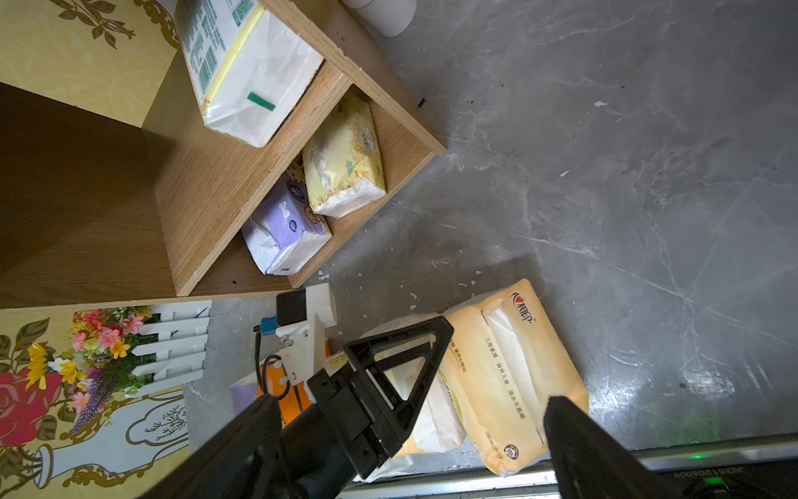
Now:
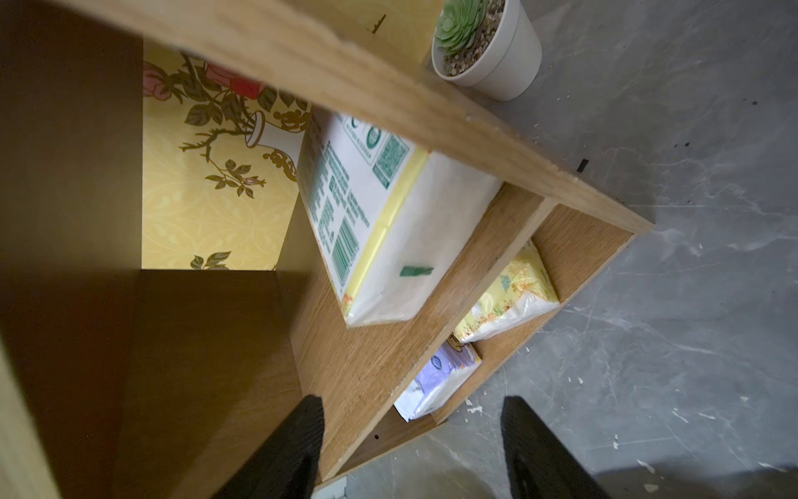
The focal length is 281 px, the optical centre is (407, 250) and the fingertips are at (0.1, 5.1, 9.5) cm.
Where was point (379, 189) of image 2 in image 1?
[234, 27]
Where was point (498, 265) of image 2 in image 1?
[315, 114]
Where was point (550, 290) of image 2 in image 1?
[380, 181]
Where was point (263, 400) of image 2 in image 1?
[119, 228]
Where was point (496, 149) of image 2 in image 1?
[296, 17]
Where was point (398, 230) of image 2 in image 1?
[245, 59]
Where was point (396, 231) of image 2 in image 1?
[244, 59]
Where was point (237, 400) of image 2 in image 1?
[89, 220]
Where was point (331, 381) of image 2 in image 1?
[194, 214]
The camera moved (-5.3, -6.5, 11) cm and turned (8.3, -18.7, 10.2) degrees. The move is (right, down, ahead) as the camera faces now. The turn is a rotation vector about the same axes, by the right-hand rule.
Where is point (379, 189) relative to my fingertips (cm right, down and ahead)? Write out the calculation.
Match in image 1: (234, 27)
Lens distortion: small, but non-square pixels can throw off triangulation
Estimated depth: about 11.6 cm
Right of the camera = (x - centre x) * depth / focal length = (379 - 407) * 11.6 / 281 = -1.2 cm
Down from the camera = (y - centre y) * depth / focal length = (189 - 250) * 11.6 / 281 = -2.5 cm
Offset = (right, down, depth) - fingertips = (-1.2, -2.5, 11.6) - (0.1, 5.1, 9.5) = (-1.3, -7.6, 2.1) cm
Between the fingers? no
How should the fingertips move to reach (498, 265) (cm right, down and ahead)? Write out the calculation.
Match in image 1: (315, 114)
Lens distortion: small
Without the rotation = (315, 114) rotated by (-8.3, 18.7, -10.2) degrees = (395, 176)
Disparity in x = 395 - 498 = -103 px
Pixels from centre = 395 - 407 = -12 px
Depth = (focal length * move right - pixels from centre * move ahead) / disparity = (281 * (-5.3) - (-12) * 11) / (-103) = (-1489.3 - (-132)) / (-103) = -1357.3 / (-103) = 13.2 cm
Right of the camera = (x - centre x) * depth / focal length = (498 - 407) * 13.2 / 281 = 4.3 cm
Down from the camera = (y - centre y) * depth / focal length = (265 - 250) * 13.2 / 281 = 0.7 cm
Offset = (right, down, depth) - fingertips = (4.3, 0.7, 13.2) - (0.1, 5.1, 9.5) = (4.2, -4.4, 3.7) cm
Between the fingers? no
